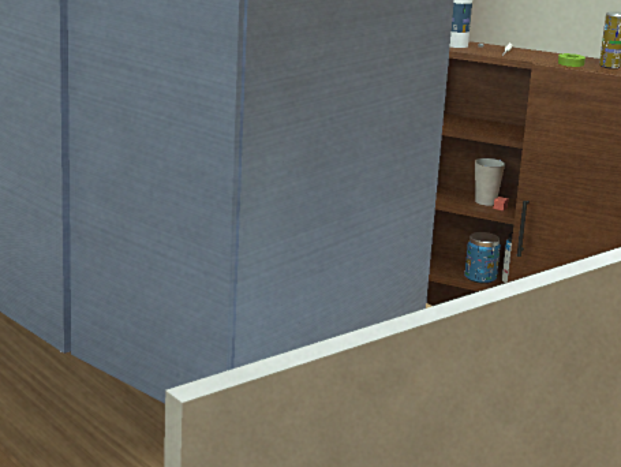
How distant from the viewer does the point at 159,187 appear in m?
1.094

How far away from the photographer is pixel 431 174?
1269 mm

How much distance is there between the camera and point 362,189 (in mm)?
1176

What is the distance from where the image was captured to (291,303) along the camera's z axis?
1137 mm

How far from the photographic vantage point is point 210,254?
1069 mm

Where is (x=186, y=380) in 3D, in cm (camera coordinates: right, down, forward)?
(-11.8, 14.0, 113.4)

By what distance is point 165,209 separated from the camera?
1.095 m

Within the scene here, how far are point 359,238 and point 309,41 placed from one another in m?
0.233

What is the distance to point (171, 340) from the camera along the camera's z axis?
1.135 metres

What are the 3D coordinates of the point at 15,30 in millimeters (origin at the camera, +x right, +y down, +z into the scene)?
(-298, -205, 1181)

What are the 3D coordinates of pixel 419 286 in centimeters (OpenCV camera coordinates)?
(12.0, 5.7, 131.1)

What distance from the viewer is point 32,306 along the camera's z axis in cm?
127.3

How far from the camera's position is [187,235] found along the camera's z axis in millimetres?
1083
